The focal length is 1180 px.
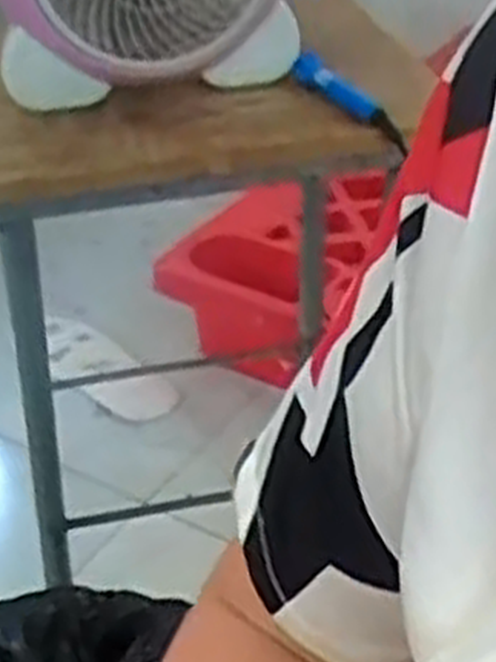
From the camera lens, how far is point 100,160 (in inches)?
34.36

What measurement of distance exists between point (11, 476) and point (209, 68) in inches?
26.90

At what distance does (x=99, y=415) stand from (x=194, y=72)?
50.3cm

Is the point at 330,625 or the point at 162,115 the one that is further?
the point at 162,115

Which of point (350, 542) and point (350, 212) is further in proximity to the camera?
point (350, 212)

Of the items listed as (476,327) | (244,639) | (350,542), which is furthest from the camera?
(244,639)

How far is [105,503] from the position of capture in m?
1.383

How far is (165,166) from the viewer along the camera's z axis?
2.945 ft

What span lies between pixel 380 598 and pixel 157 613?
0.582 meters

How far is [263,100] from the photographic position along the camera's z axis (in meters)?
0.967

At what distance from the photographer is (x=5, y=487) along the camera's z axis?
1463 millimetres

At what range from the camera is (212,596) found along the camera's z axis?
42.8 centimetres

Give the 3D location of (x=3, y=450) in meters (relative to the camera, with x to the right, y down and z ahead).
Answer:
(-0.300, 0.147, 1.442)

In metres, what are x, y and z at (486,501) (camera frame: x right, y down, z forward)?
(0.053, 0.038, 0.267)

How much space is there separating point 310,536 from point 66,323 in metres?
1.171

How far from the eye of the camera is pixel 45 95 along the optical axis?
3.027 feet

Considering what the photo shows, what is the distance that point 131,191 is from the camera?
899mm

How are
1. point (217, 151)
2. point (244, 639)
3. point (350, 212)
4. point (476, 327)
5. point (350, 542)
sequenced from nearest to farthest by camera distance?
point (476, 327) → point (350, 542) → point (244, 639) → point (217, 151) → point (350, 212)

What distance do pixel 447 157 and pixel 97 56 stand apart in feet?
2.225

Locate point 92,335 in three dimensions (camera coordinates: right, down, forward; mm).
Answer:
(-206, 6, 1559)

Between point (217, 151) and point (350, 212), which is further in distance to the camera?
point (350, 212)

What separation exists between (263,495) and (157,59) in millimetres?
624

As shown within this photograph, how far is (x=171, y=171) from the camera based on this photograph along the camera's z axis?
90.2 cm
